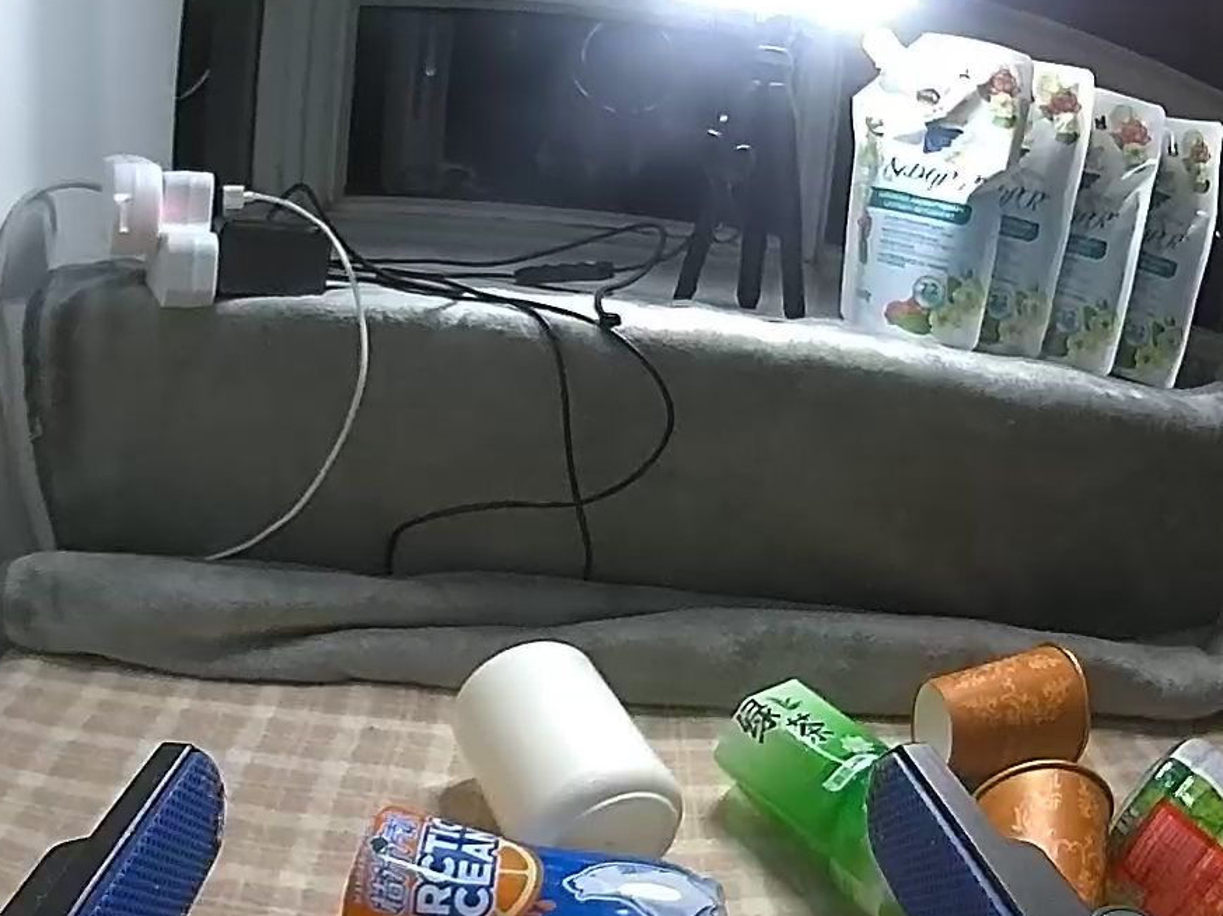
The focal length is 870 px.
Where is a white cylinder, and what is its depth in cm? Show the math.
Pixel: (558, 754)
Edges: (493, 815), (630, 717)
Size in the image = √((630 - 493)² + (815 - 717)²) = 168 px
Real size ≈ 6.8 cm
Depth = focal length · real size / size in the image = 870 · 6.8 / 168 = 35.2 cm
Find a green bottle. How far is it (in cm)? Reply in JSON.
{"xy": [799, 754], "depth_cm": 35.2}
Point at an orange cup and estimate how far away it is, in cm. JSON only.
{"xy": [1017, 709], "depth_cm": 38.8}
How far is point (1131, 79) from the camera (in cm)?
101.5
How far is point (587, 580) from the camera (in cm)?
48.6
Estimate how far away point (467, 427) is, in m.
0.456
